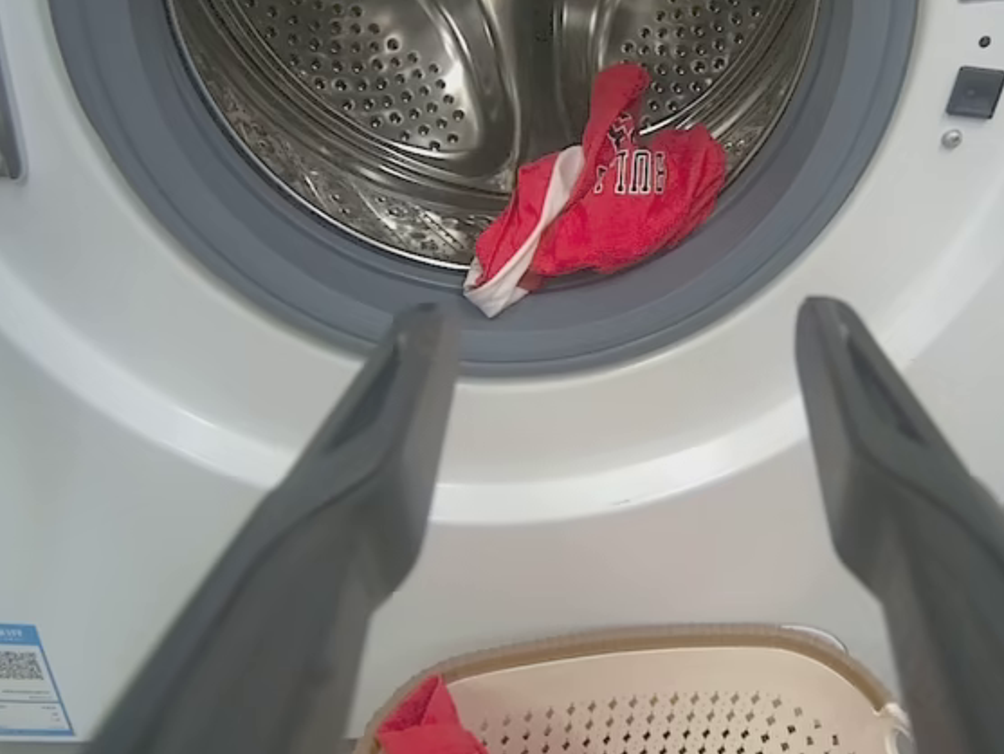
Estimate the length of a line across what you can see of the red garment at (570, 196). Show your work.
Real size ~ 7.7 cm
Edge pixels: (531, 164), (645, 257)
Size in pixels = sqrt((645 - 531)**2 + (257 - 164)**2) = 147 px
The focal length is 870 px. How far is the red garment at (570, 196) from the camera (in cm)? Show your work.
Depth = focal length * real size / size in pixels = 870 * 7.7 / 147 = 45.6 cm
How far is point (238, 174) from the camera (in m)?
0.410
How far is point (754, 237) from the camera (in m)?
0.406
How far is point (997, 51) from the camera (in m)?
0.371
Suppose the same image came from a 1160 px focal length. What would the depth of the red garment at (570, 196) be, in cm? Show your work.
Depth = focal length * real size / size in pixels = 1160 * 7.7 / 147 = 60.8 cm
